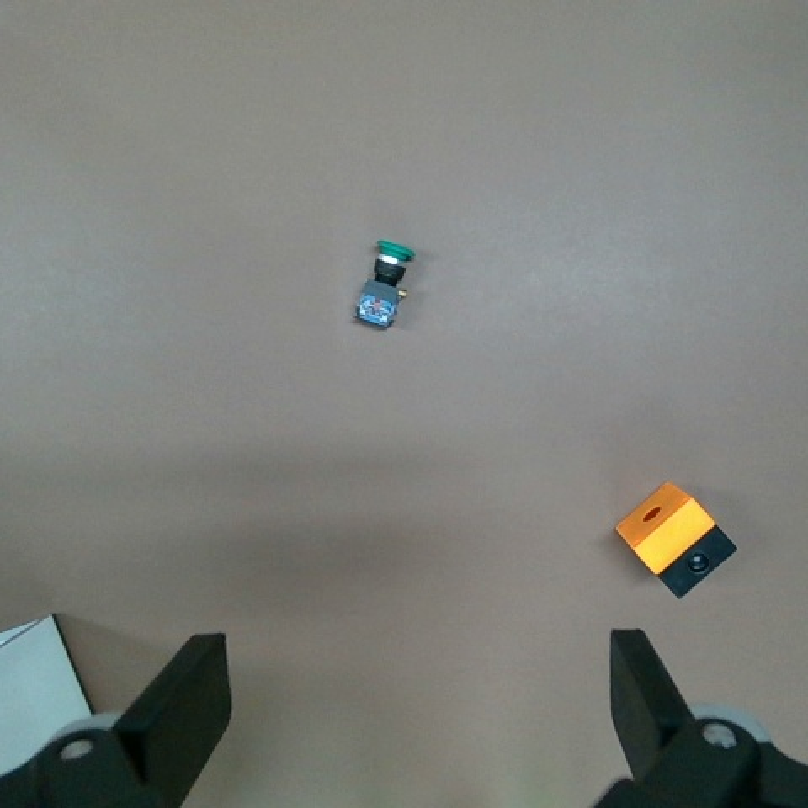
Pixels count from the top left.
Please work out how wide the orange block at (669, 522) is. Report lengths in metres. 0.071 m
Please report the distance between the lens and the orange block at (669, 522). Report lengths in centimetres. 58.8 cm
